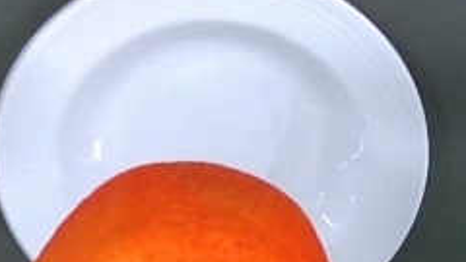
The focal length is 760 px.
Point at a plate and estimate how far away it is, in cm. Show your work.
Position in the image: (220, 61)
Endpoints: (0, 92), (428, 148)
Size in pixels = sqrt((428 - 0)^2 + (148 - 92)^2) = 432 px
True size: about 21.3 cm
Distance from the camera = focal length * true size / size in pixels = 760 * 21.3 / 432 = 37.5 cm
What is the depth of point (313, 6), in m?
0.35
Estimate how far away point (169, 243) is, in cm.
13.3
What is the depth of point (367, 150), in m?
0.39
